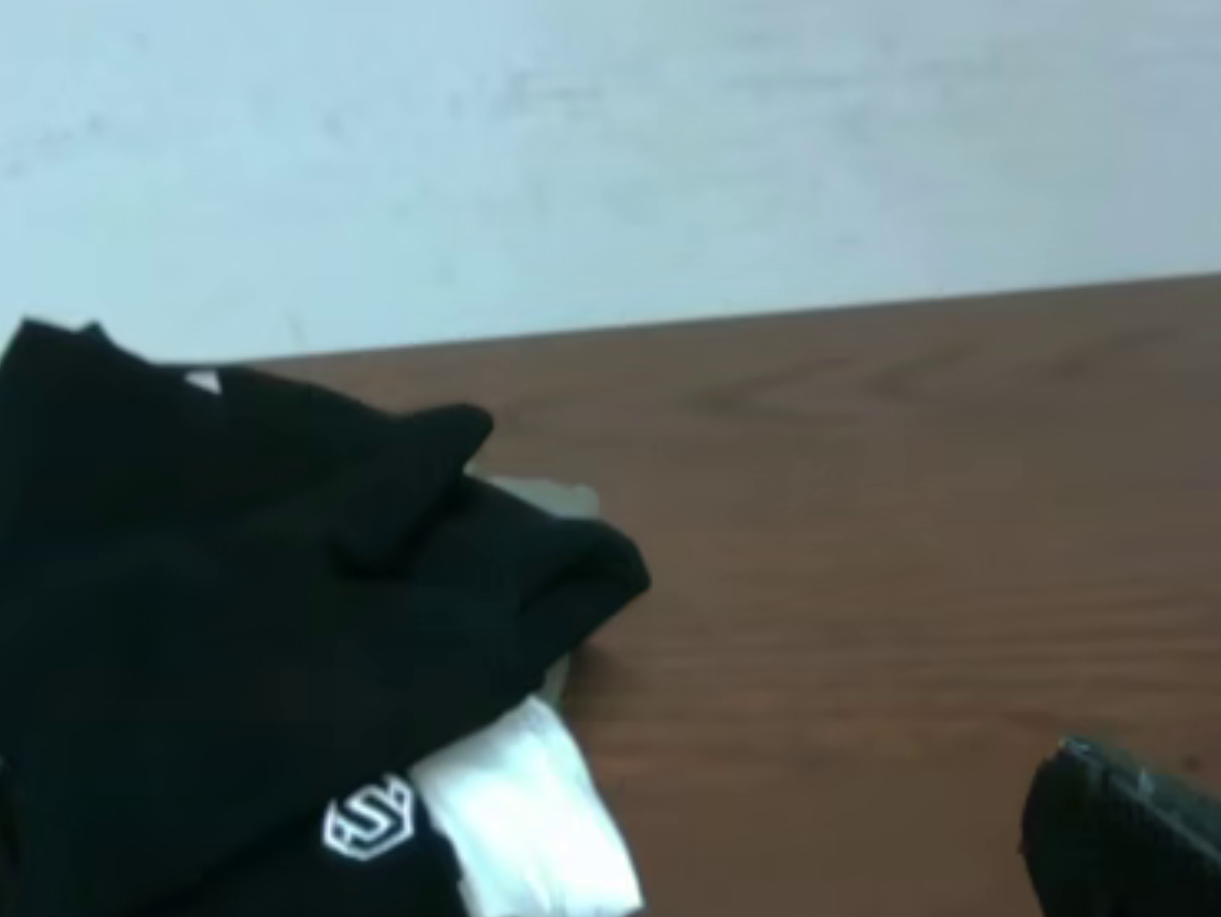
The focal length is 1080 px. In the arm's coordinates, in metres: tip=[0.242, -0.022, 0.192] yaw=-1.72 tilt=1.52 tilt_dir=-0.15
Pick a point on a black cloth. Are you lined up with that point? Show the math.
Black cloth: pixel (157, 584)
Where the gripper would land if lowered vertically: below the picture
Gap right in the picture ≈ -0.077 m
Gap up in the picture ≈ 0.111 m
Picture right, in the arm's axes = (cos(yaw), sin(yaw)) = (cos(-1.72), sin(-1.72)) = (-0.149, -0.989)
Picture up, in the arm's axes = (-sin(yaw), cos(yaw)) = (0.989, -0.149)
Move = gap right * picture right + gap up * picture up = -0.077 * (-0.149, -0.989) + 0.111 * (0.989, -0.149) = (0.121, 0.060) m
Target = tip + move = (0.242, -0.022) + (0.121, 0.060) = (0.363, 0.038) m
Length of the move = sqrt(0.121^2 + 0.060^2) = 0.135 m
Lined up (within 0.02 m)? 0.135 >= 0.02, so no
